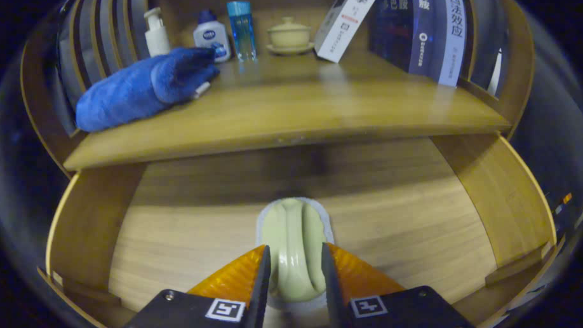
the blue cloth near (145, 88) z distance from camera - 0.145m.
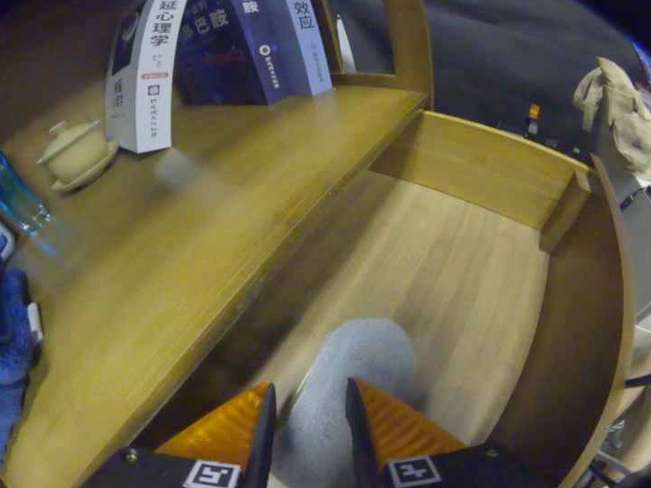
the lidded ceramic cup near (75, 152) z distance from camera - 0.191m.
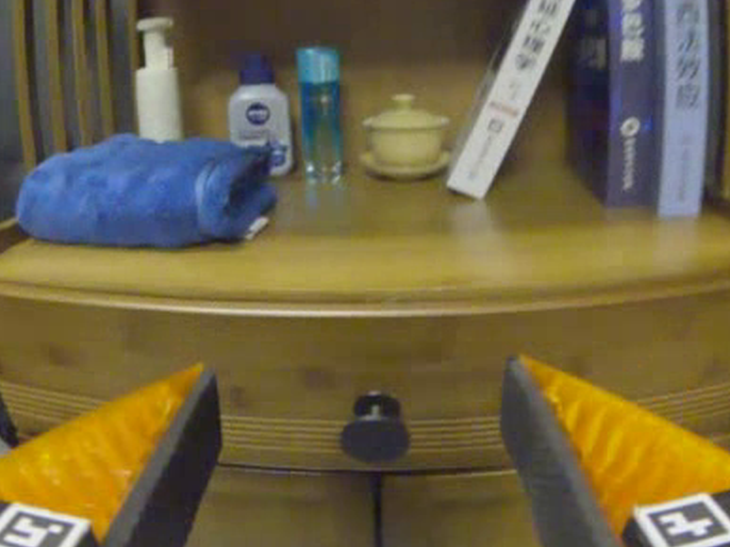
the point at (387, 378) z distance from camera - 0.349m.
